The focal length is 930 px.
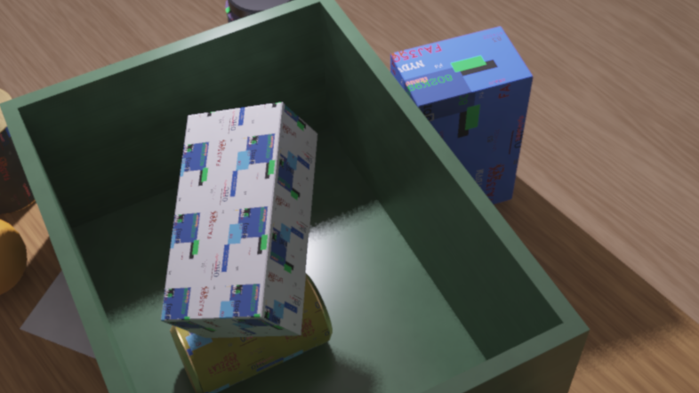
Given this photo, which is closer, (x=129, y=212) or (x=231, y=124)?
(x=231, y=124)

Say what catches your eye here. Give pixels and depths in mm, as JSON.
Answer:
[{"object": "box", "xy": [472, 102], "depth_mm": 773}]

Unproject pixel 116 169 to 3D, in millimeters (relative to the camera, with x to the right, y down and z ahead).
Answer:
(-217, -25, 864)

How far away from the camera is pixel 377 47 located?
2.127m

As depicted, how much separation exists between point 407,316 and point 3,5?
1782 millimetres

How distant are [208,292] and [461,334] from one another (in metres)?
0.245

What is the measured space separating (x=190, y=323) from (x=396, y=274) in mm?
229

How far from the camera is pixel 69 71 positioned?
2107mm

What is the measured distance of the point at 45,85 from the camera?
208.1 centimetres

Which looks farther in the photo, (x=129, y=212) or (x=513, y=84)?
(x=129, y=212)

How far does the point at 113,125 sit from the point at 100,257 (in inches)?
5.15

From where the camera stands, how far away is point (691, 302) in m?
1.685

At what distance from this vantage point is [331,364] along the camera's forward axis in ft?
2.608

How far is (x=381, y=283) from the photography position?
33.24 inches

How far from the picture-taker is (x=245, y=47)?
831 mm

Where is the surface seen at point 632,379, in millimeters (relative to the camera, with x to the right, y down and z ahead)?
(238, 154, 781)

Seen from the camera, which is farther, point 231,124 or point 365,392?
point 365,392

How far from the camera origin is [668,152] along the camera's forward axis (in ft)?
6.258
